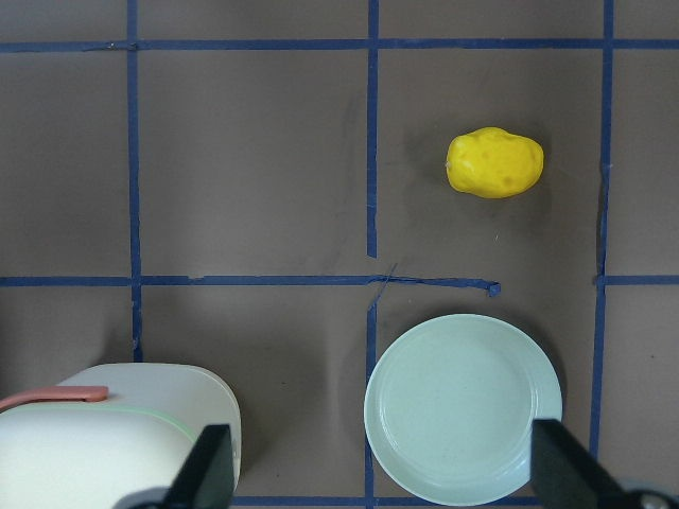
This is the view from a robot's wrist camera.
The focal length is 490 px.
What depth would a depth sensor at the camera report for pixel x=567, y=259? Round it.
51 cm

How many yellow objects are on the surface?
There is one yellow object on the surface.

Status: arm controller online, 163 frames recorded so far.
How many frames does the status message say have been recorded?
163 frames

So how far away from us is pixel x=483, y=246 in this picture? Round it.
51 cm

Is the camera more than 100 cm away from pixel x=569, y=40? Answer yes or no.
No

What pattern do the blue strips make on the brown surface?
The blue strips form a rough grid of crossing lines.

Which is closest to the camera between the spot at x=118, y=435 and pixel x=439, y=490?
The spot at x=118, y=435

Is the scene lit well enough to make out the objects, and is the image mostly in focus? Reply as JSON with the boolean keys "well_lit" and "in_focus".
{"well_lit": true, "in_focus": true}

